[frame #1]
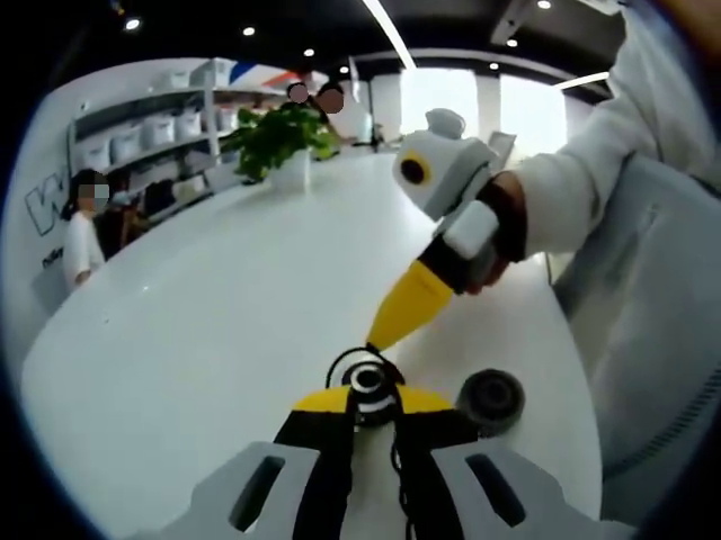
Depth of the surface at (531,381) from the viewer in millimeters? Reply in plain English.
Somewhere near 127 millimetres.
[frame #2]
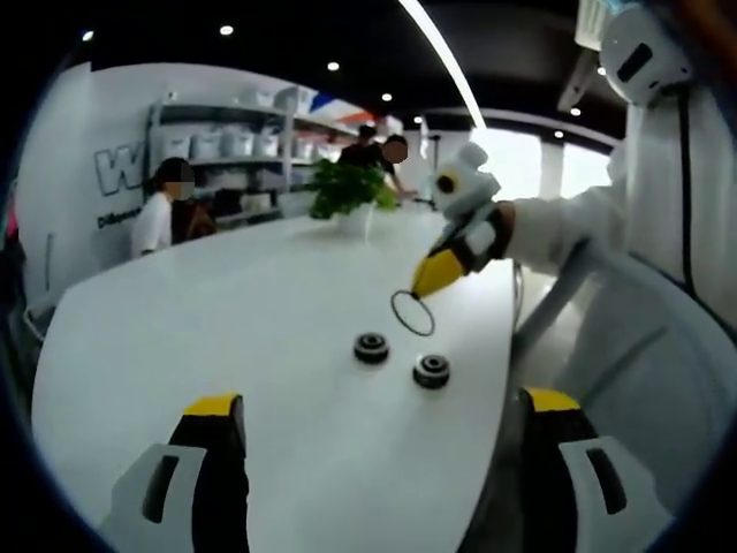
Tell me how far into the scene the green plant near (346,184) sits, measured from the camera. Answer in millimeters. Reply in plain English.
Maybe 819 millimetres.
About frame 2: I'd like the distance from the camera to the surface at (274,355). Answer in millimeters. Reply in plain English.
Roughly 279 millimetres.
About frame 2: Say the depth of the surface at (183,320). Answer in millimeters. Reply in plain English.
318 millimetres from the camera.
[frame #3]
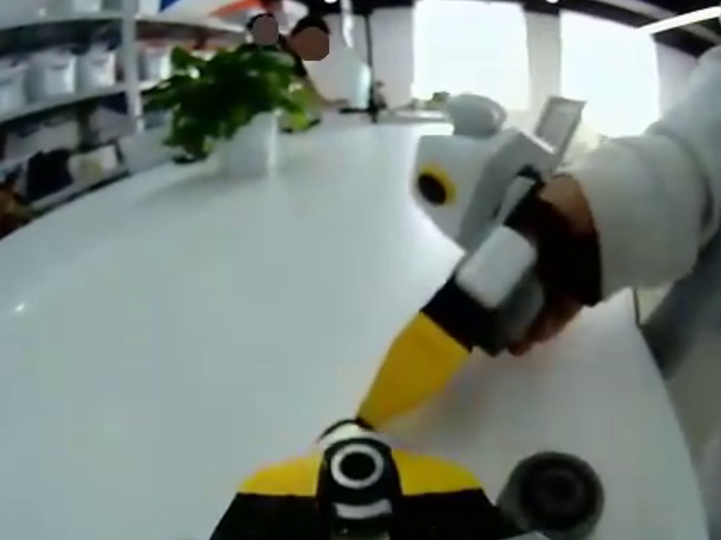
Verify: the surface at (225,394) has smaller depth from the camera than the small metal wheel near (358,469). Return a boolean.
false
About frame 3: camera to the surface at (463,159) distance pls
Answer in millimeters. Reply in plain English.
Roughly 181 millimetres from the viewpoint.
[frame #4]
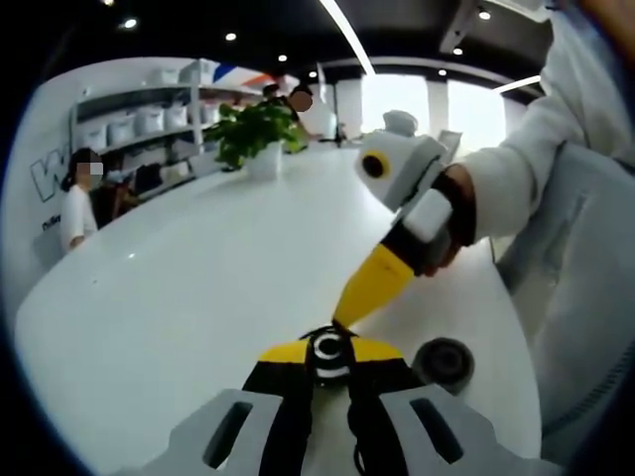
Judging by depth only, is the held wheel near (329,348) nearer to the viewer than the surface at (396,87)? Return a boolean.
true
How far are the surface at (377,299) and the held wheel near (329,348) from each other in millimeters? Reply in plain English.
Roughly 41 millimetres.
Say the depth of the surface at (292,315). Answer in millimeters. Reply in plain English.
Around 167 millimetres.
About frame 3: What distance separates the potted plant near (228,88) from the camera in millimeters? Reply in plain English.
About 585 millimetres.
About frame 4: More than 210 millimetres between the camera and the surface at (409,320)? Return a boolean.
false
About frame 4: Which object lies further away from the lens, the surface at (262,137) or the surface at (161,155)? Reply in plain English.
Probably the surface at (161,155).
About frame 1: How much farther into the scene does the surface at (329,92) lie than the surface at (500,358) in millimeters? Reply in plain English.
Around 1335 millimetres deeper.
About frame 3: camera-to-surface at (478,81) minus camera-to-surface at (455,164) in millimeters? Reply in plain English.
Looks like 4047 millimetres.
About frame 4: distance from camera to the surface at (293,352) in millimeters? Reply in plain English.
The camera is 93 millimetres from the surface at (293,352).
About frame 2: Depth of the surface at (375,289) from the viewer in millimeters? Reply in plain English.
I'd estimate 479 millimetres.
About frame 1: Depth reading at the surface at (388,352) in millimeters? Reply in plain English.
It's 168 millimetres away.
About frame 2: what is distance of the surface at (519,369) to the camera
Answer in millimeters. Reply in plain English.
Close to 289 millimetres.
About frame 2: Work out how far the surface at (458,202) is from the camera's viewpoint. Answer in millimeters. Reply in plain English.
257 millimetres.
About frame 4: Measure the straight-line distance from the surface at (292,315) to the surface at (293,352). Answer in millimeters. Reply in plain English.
approx 74 millimetres
